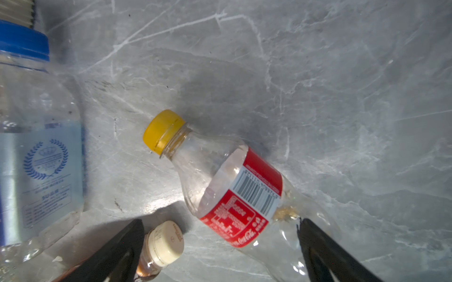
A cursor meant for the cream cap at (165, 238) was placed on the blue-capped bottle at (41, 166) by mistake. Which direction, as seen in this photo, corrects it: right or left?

right

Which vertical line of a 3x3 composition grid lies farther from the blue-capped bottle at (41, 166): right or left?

right

